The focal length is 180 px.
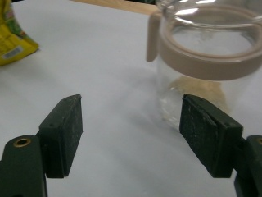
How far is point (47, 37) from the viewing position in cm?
33.9

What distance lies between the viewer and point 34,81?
0.26m

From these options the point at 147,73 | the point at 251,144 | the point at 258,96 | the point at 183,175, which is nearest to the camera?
the point at 251,144

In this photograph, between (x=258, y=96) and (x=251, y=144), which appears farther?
(x=258, y=96)

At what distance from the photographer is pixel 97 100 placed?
22.4cm

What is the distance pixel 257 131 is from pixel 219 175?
0.14 m

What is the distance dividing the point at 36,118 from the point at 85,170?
0.320 feet

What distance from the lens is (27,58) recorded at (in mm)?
297

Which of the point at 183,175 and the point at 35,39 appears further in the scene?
the point at 35,39

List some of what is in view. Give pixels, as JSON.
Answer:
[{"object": "jar", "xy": [209, 61]}]

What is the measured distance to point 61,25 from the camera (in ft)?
1.20

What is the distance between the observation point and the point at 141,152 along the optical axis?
0.18m

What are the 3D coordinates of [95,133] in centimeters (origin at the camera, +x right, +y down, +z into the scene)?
(-3.9, 3.8, 19.3)

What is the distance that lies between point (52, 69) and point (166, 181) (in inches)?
8.96

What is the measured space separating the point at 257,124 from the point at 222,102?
38mm

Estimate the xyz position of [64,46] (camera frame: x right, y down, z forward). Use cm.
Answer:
(-12.1, -9.4, 31.2)

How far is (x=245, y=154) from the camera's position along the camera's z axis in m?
0.07

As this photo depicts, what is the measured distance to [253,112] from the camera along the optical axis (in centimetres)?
19.5
